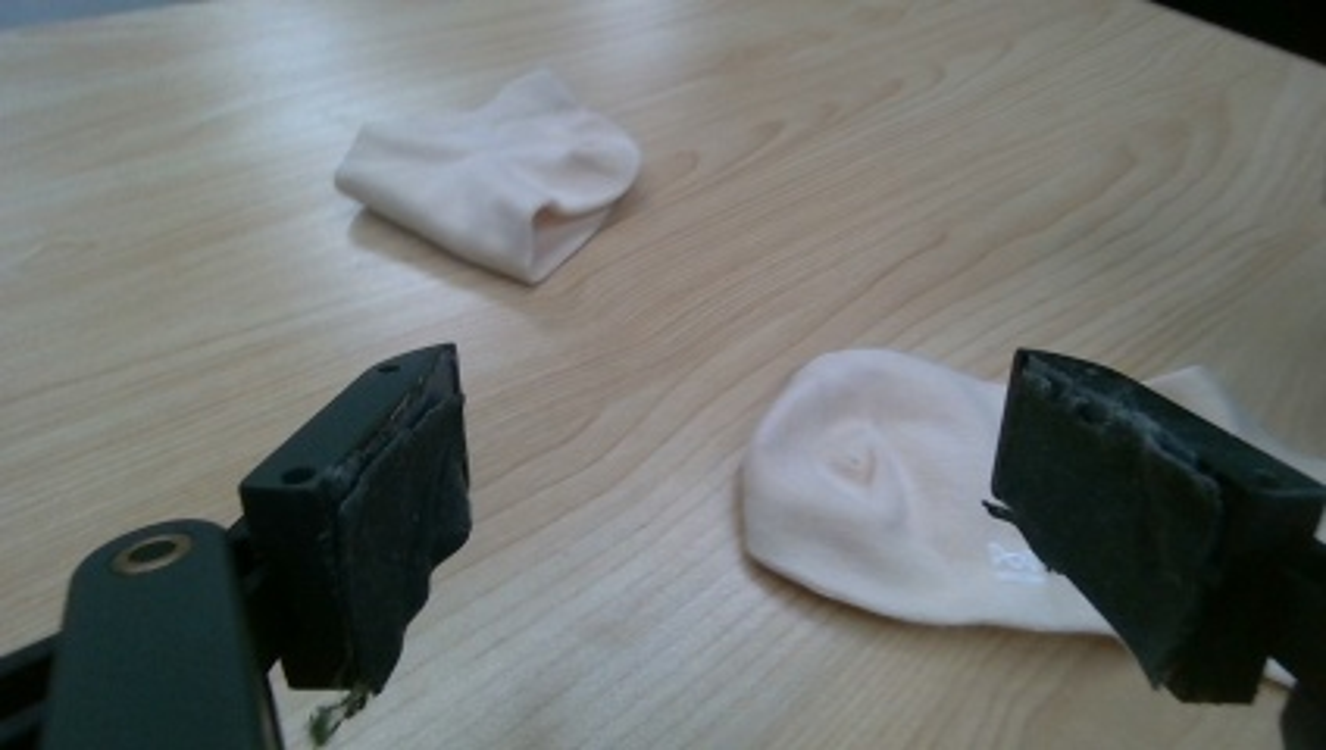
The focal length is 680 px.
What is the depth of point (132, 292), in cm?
20.7
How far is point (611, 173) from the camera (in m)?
0.243
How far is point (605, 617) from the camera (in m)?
0.152
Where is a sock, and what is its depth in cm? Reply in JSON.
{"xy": [498, 179], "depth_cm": 22.6}
